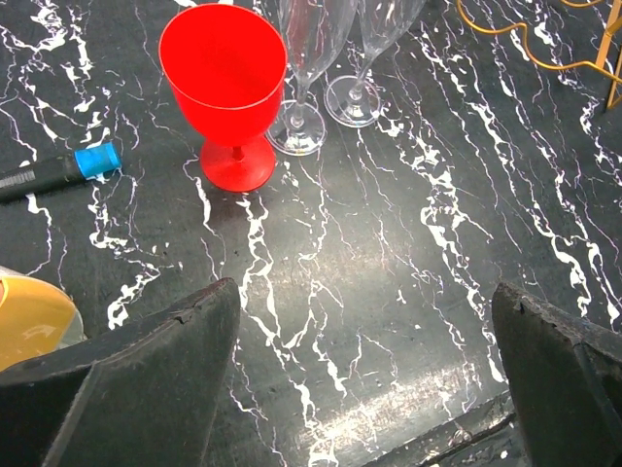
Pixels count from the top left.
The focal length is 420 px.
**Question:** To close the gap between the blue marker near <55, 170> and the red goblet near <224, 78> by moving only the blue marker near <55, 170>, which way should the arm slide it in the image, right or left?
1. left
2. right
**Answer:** 2.

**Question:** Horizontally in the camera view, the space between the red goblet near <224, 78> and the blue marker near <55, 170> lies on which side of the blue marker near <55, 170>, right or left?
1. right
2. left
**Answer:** 1.

